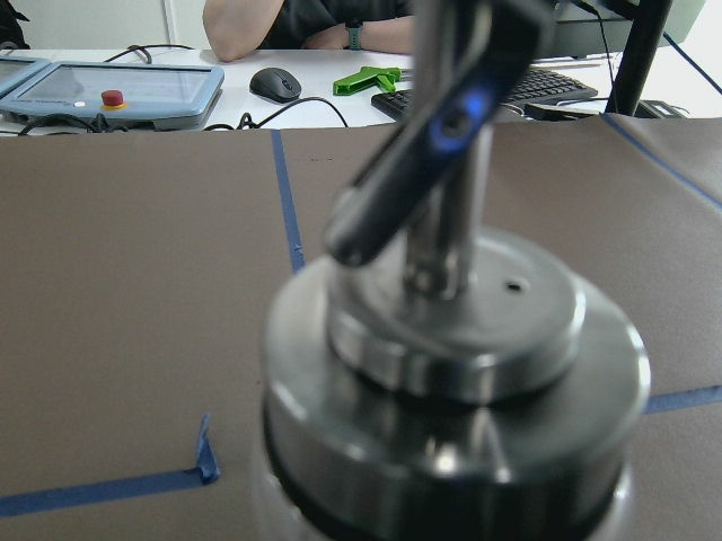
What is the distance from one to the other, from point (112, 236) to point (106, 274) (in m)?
0.05

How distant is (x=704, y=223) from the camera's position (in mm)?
463

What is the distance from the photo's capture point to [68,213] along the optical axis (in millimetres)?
412

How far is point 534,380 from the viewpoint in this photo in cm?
11.3

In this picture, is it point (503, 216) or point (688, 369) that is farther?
point (503, 216)

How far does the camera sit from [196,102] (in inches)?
31.31

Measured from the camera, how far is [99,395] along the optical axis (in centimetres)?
27.7

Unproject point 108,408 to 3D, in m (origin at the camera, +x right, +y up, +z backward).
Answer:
(-0.131, -0.073, -0.270)

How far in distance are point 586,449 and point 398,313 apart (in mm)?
48

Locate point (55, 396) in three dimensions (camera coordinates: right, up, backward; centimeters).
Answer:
(-16.1, -6.7, -27.4)

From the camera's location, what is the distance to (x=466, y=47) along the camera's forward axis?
0.09 m

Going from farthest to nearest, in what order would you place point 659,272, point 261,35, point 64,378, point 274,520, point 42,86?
point 261,35 > point 42,86 > point 659,272 > point 64,378 > point 274,520

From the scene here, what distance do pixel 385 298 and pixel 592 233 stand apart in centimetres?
36.9

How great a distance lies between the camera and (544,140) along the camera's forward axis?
1.945 feet

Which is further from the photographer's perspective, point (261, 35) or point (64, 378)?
point (261, 35)

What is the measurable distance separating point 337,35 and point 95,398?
3.610 ft

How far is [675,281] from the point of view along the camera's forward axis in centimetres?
39.2

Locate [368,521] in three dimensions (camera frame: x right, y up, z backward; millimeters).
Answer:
(1, -54, -112)

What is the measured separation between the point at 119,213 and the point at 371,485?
1.237 feet

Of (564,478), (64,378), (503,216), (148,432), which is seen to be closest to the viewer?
(564,478)

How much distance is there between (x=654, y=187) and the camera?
51.4 cm

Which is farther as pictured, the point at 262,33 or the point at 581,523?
the point at 262,33

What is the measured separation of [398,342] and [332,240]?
0.085 feet
